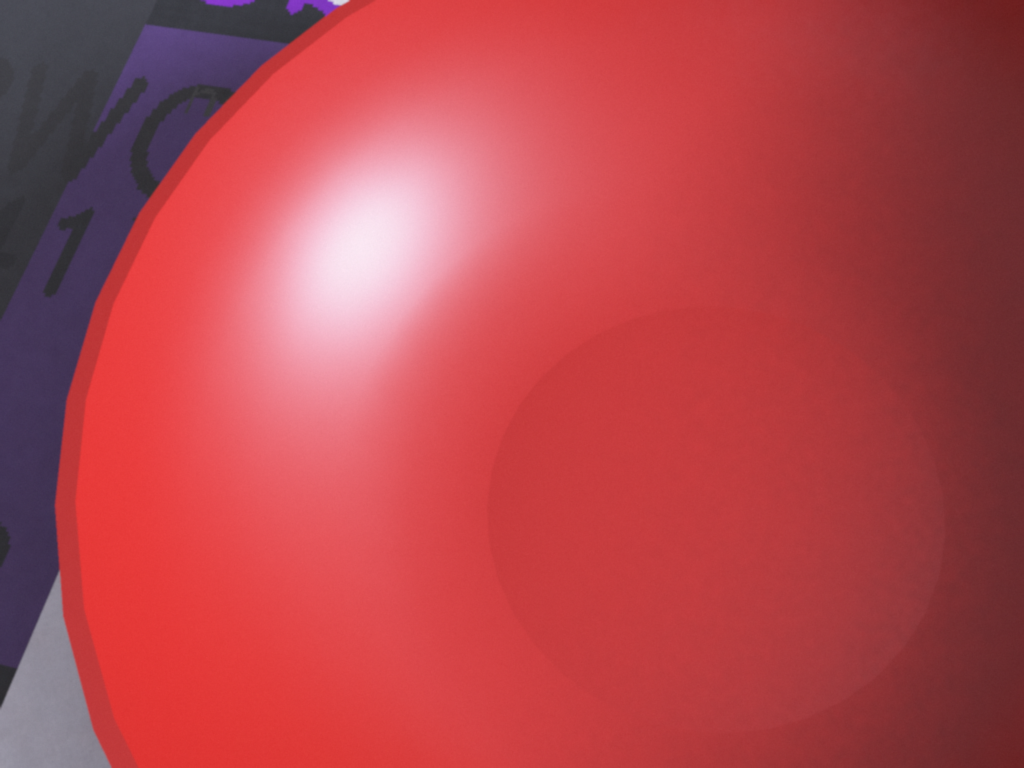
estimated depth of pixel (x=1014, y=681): 19.5 cm
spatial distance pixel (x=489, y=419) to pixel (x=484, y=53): 6.7 cm
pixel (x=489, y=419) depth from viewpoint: 22.8 cm
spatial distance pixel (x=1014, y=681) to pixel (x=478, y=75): 13.8 cm
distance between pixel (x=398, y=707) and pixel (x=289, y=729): 1.9 cm
